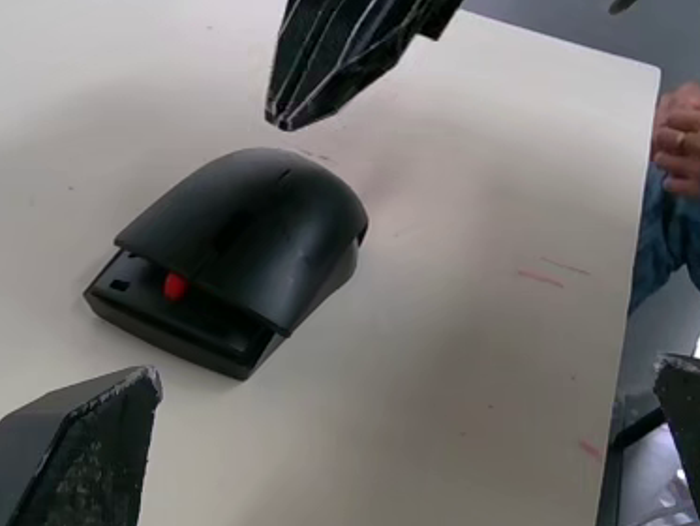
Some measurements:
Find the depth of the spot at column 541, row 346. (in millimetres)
261 mm

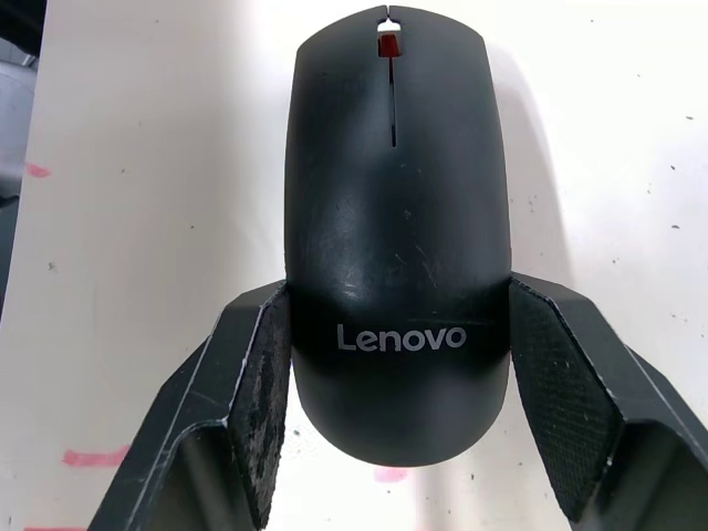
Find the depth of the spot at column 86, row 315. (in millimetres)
133 mm

